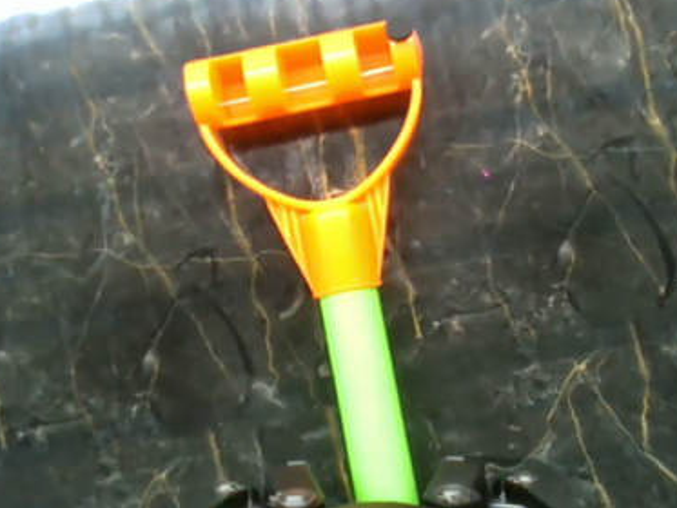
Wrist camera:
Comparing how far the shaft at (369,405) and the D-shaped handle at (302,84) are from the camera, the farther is the D-shaped handle.
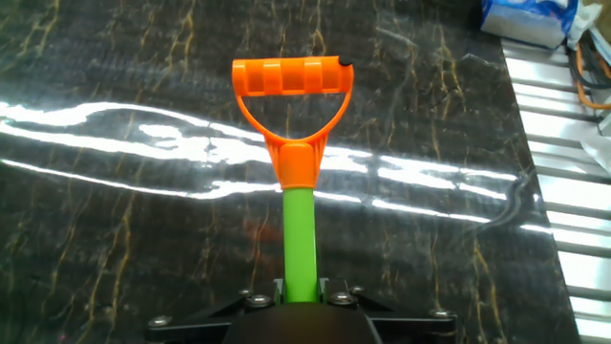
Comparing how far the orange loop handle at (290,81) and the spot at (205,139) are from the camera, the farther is the spot at (205,139).
